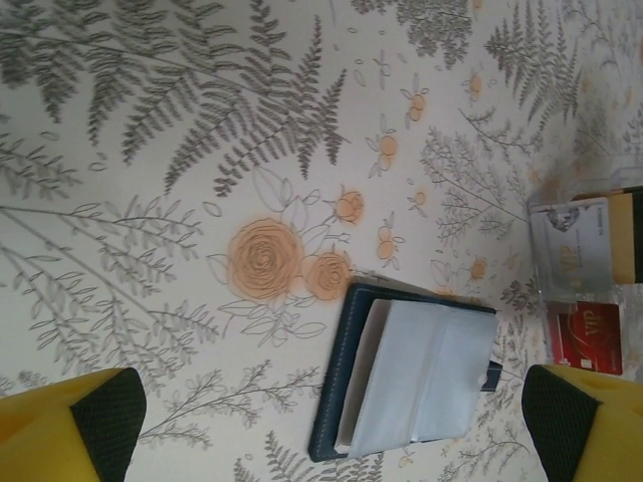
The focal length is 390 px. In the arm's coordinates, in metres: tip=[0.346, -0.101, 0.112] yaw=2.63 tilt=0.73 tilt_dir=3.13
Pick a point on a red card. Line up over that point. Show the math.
Red card: pixel (590, 331)
Going straight down, the gripper lands at: (194, 300)
Gap right in the image ≈ 0.353 m
Gap up in the image ≈ -0.089 m
Image right, in the arm's axes = (cos(yaw), sin(yaw)) = (cos(2.63), sin(2.63)) = (-0.872, 0.490)
Image up, in the arm's axes = (-sin(yaw), cos(yaw)) = (-0.490, -0.872)
Move = gap right * image right + gap up * image up = 0.353 * (-0.872, 0.490) + (-0.089) * (-0.490, -0.872) = (-0.264, 0.251) m
New position = tip + move = (0.346, -0.101) + (-0.264, 0.251) = (0.082, 0.150) m
Length of the move = sqrt((-0.264)^2 + 0.251^2) = 0.364 m
Lined up to begin with (within 0.02 m)? 0.364 >= 0.02, so no
